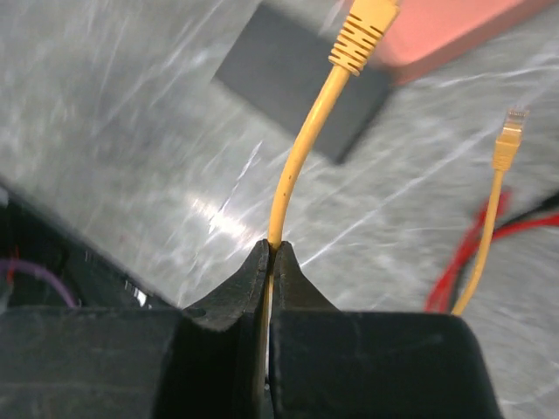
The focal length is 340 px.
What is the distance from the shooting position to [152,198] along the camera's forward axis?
404mm

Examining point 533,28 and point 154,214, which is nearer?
point 533,28

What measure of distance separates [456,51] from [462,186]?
128 mm

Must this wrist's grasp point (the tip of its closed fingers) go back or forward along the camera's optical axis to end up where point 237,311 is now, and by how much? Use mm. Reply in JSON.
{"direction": "back", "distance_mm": 74}

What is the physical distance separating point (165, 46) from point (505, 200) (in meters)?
0.399

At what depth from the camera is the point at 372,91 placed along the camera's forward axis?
325 millimetres

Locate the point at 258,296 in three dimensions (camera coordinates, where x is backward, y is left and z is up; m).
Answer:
(-0.088, 0.007, -0.023)

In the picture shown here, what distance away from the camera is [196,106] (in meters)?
0.390

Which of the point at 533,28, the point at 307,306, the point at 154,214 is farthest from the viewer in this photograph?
the point at 154,214

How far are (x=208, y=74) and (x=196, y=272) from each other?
0.740 ft

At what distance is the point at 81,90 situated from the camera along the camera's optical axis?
1.387ft

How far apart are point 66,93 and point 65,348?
0.496 meters

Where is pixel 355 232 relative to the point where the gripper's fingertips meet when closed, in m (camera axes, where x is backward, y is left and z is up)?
(-0.205, -0.076, -0.007)

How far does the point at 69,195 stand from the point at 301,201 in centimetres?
29.6

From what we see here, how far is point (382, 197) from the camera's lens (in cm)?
34.9

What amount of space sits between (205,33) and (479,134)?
0.311 metres

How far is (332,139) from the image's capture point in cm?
33.5

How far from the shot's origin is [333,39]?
357 millimetres

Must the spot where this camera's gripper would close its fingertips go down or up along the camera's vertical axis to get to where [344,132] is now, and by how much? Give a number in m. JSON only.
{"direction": "up", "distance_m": 0.091}

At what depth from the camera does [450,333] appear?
0.033 meters

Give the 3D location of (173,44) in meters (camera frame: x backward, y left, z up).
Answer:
(-0.395, 0.131, 0.189)

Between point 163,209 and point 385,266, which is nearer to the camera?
point 385,266

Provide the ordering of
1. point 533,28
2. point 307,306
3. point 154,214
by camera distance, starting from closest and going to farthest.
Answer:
point 307,306 < point 533,28 < point 154,214

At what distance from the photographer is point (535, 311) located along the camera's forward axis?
0.320 metres

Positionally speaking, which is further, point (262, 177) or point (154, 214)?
point (154, 214)

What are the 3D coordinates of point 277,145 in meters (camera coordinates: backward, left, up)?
(-0.371, 0.009, 0.067)

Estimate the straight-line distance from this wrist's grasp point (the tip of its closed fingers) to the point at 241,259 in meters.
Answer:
0.240
